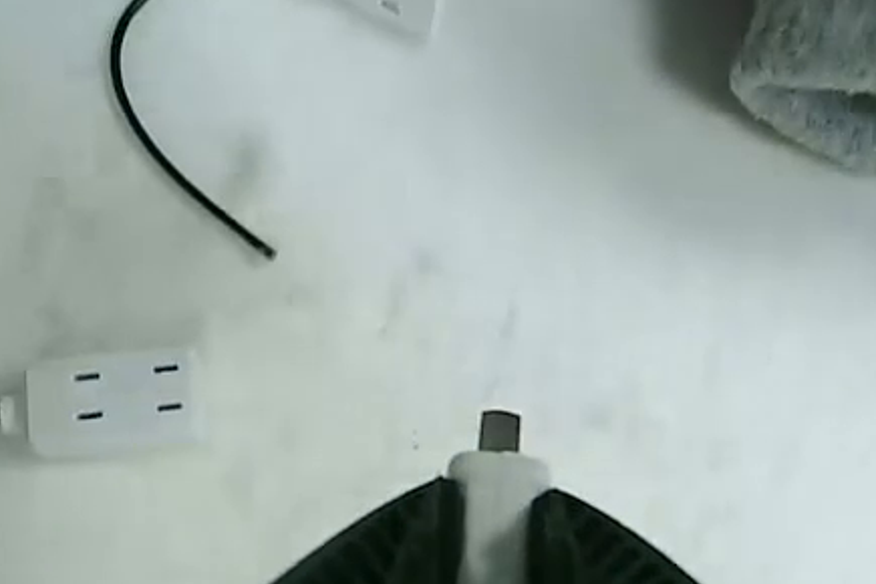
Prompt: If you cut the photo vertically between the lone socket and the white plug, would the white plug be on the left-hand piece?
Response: no

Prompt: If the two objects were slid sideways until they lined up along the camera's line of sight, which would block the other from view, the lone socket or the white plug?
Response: the white plug

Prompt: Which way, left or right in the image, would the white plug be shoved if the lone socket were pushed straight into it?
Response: right

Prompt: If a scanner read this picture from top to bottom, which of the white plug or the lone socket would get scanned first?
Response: the lone socket

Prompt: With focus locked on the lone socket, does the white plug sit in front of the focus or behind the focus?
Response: in front of the focus

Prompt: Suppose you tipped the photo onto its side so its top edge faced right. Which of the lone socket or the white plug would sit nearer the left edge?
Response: the white plug

